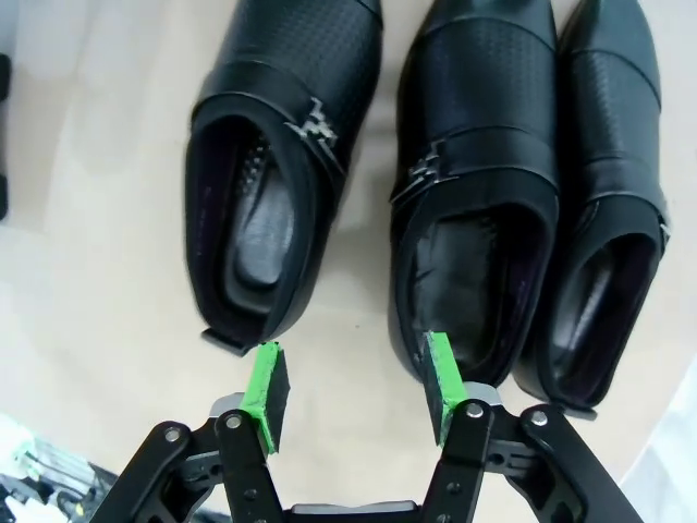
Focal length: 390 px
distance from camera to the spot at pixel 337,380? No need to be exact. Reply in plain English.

Around 297 millimeters.

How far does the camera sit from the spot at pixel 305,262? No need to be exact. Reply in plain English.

I'd say 189 millimeters.

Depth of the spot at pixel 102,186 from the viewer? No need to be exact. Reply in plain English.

Approximately 268 millimeters.

